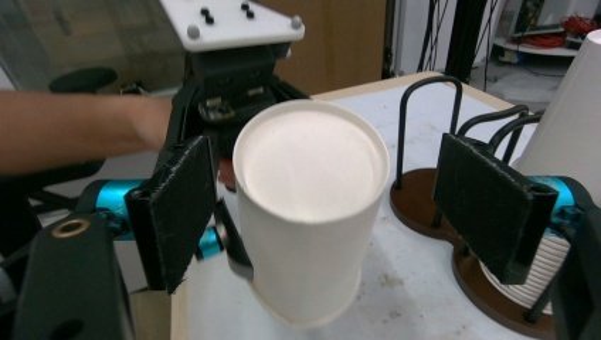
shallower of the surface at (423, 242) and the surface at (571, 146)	The surface at (571, 146).
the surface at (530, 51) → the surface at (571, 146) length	2895 millimetres.
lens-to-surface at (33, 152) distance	301 millimetres.
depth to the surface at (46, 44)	1969 millimetres.
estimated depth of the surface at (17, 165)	309 millimetres.
